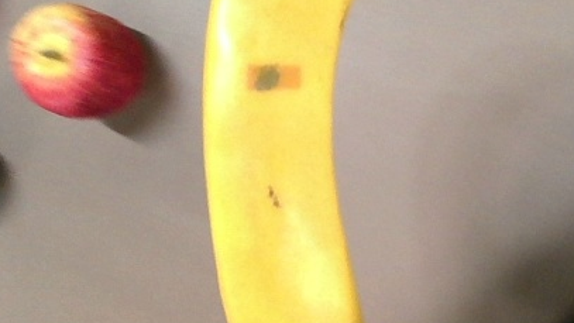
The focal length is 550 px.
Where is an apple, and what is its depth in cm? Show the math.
Position in the image: (79, 62)
Edges: (59, 113), (93, 10)
Size in pixels = √((93 - 59)² + (113 - 10)²) = 108 px
Physical size ≈ 6.7 cm
Depth = focal length · physical size / size in pixels = 550 · 6.7 / 108 = 34.1 cm
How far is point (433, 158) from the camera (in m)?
0.351
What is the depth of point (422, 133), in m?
0.350
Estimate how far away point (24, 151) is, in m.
0.412
